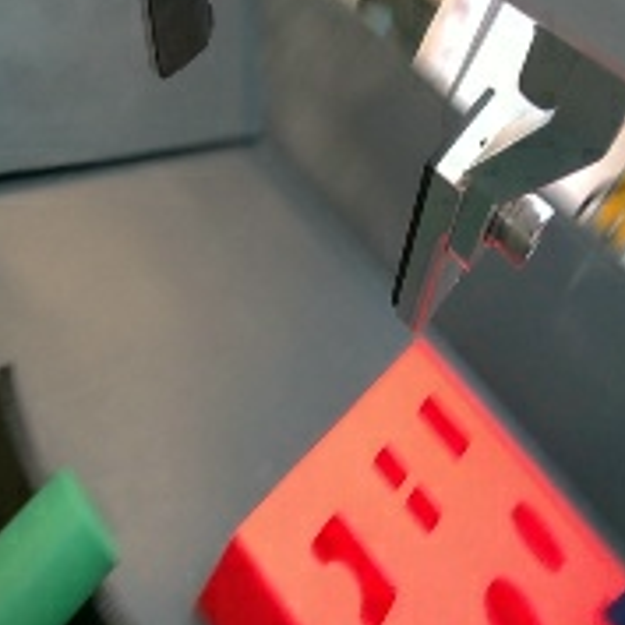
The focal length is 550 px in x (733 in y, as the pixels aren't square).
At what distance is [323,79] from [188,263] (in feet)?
0.82

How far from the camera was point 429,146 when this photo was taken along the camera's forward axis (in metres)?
0.55

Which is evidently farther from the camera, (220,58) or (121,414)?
(220,58)

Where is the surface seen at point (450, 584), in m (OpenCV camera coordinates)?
(0.073, 0.108, 0.308)

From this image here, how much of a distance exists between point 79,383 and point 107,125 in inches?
7.84

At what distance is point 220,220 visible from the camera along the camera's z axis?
0.49m

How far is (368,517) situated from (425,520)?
0.05m

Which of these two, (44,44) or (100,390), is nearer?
(100,390)

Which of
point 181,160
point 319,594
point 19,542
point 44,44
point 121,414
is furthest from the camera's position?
point 181,160

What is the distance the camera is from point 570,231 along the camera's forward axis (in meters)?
0.51

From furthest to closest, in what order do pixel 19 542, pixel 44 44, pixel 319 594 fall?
pixel 44 44 → pixel 319 594 → pixel 19 542

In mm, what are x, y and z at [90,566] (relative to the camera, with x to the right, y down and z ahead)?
(-72, 62, 177)

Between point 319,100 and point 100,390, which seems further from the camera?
point 319,100

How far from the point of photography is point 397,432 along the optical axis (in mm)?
359

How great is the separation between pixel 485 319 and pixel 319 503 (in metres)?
0.31

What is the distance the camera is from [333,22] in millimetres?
576

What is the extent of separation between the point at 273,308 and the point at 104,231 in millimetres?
142

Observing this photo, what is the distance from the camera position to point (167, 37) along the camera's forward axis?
15.1 centimetres

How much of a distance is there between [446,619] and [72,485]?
199mm

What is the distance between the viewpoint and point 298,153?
0.61m

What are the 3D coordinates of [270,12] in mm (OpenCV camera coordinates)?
(-47, -254, 603)

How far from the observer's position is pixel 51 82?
0.40 meters

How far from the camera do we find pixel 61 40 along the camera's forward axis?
40.7 centimetres
